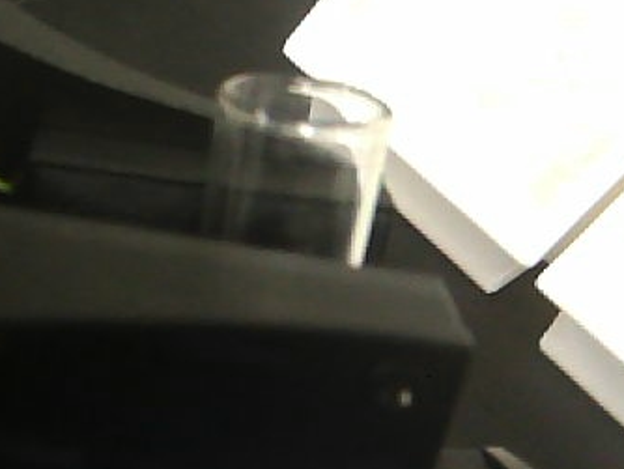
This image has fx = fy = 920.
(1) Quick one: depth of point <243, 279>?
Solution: 7.0 cm.
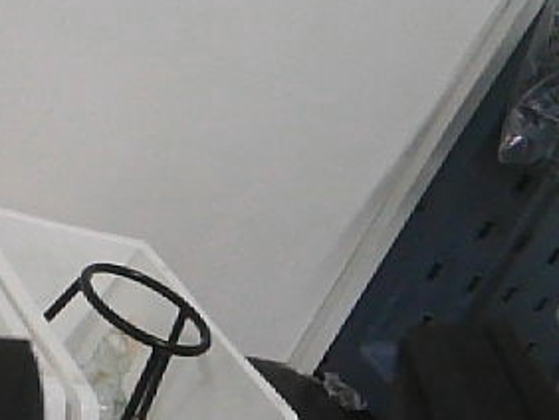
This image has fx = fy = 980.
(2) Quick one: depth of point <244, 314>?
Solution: 89.7 cm.
